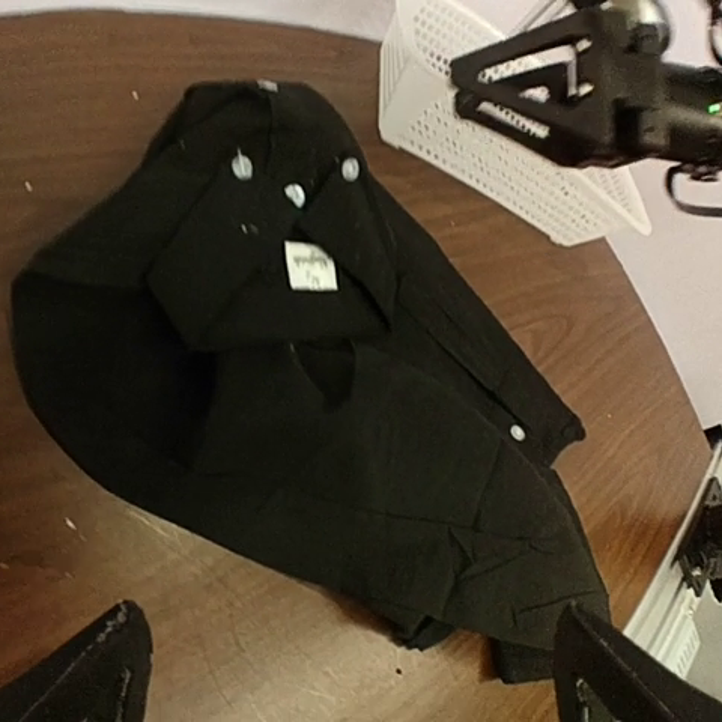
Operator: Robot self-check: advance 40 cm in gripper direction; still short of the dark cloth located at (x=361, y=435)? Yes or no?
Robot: no
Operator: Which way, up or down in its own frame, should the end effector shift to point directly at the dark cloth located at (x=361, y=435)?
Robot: down
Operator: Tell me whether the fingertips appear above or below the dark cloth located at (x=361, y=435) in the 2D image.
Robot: below
